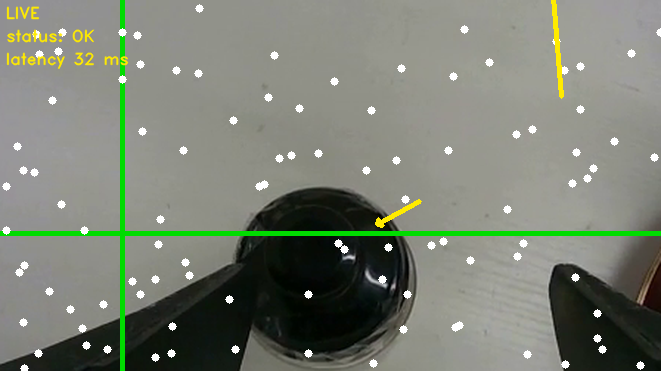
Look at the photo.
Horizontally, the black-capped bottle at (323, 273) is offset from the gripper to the left.
